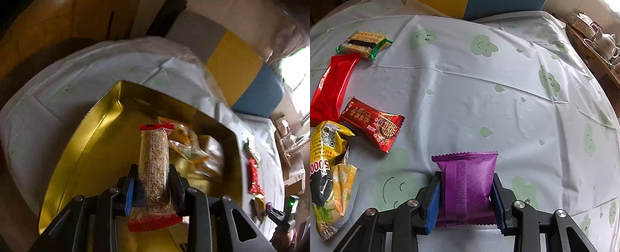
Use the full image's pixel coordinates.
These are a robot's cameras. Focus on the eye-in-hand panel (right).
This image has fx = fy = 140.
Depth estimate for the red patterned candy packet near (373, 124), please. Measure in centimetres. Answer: 11.4 centimetres.
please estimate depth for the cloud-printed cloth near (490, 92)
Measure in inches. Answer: 6.7 inches.
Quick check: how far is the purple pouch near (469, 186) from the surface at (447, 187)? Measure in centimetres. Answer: 1.5 centimetres.
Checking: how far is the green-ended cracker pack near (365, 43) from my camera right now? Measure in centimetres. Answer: 15.3 centimetres.
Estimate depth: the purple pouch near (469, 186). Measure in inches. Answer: 3.7 inches.
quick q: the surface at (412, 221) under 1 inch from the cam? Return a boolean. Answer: False
